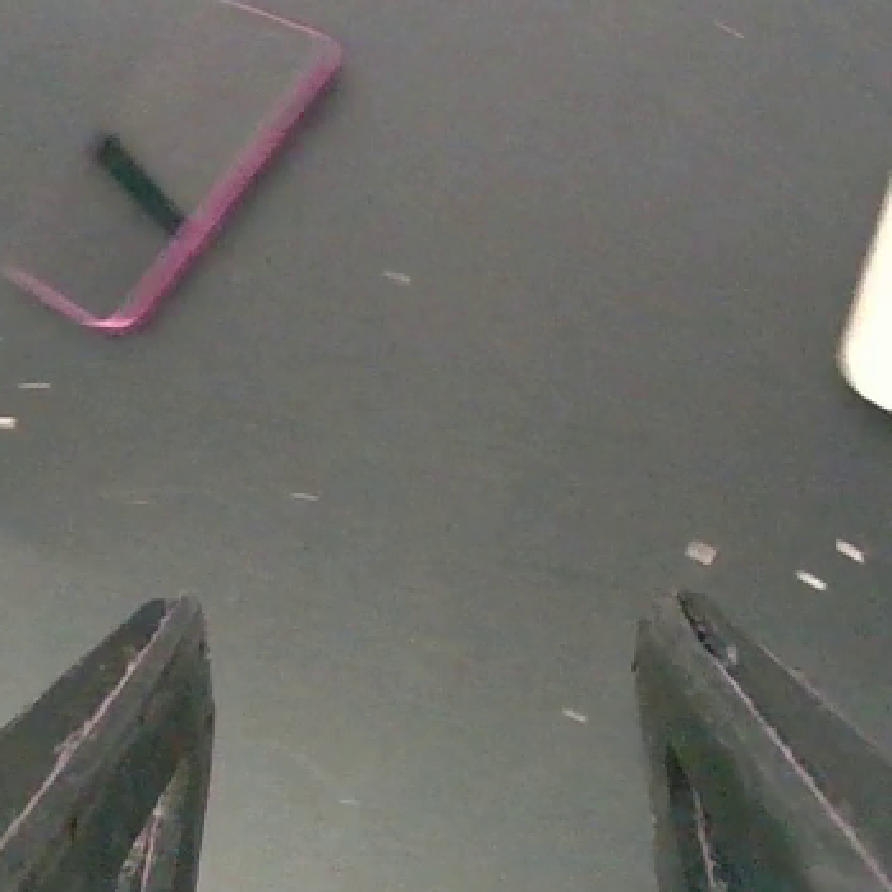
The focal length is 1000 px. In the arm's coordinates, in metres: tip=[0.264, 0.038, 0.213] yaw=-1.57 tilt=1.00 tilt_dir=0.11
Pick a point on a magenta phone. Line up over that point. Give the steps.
Magenta phone: pixel (113, 226)
Where the gripper would land: (558, 804)
Gap right in the picture ≈ -0.157 m
Gap up in the picture ≈ 0.206 m
Picture right, in the arm's axes = (cos(yaw), sin(yaw)) = (cos(-1.57), sin(-1.57)) = (0.001, -1.000)
Picture up, in the arm's axes = (-sin(yaw), cos(yaw)) = (1.000, 0.001)
Move = gap right × picture right + gap up × picture up = -0.157 × (0.001, -1.000) + 0.206 × (1.000, 0.001) = (0.206, 0.157) m
New position = tip + move = (0.264, 0.038) + (0.206, 0.157) = (0.470, 0.195) m
Distance to move = √(0.206² + 0.157²) = 0.259 m
Lined up already (within 0.02 m)? 0.259 ≥ 0.02, so no
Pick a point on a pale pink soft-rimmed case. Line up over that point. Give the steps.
Pale pink soft-rimmed case: pixel (313, 77)
Where the gripper would land: (558, 804)
Gap right in the picture ≈ -0.078 m
Gap up in the picture ≈ 0.266 m
Picture right, in the arm's axes = (cos(yaw), sin(yaw)) = (cos(-1.57), sin(-1.57)) = (0.001, -1.000)
Picture up, in the arm's axes = (-sin(yaw), cos(yaw)) = (1.000, 0.001)
Move = gap right × picture right + gap up × picture up = -0.078 × (0.001, -1.000) + 0.266 × (1.000, 0.001) = (0.266, 0.078) m
New position = tip + move = (0.264, 0.038) + (0.266, 0.078) = (0.530, 0.116) m
Distance to move = √(0.266² + 0.078²) = 0.277 m
Lined up already (within 0.02 m)? 0.277 ≥ 0.02, so no
